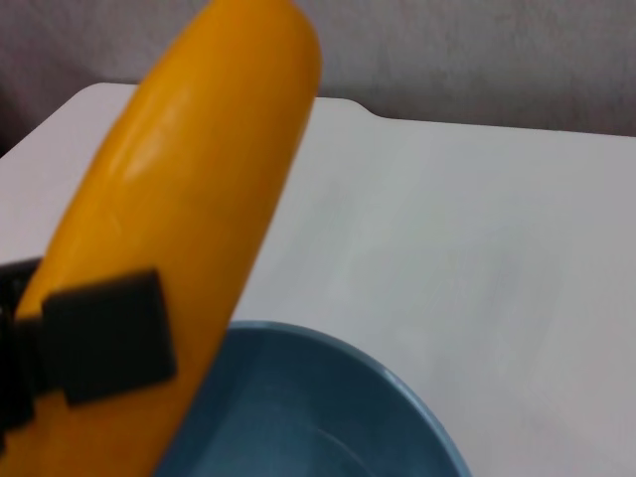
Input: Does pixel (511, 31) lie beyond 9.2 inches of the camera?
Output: yes
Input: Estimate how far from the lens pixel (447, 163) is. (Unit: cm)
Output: 47.8 centimetres
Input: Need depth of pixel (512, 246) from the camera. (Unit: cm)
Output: 39.8 centimetres
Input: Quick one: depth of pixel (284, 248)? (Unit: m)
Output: 0.459 metres
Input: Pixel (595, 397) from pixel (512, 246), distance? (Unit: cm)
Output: 11.6 centimetres
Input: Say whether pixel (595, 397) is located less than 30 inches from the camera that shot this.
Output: yes
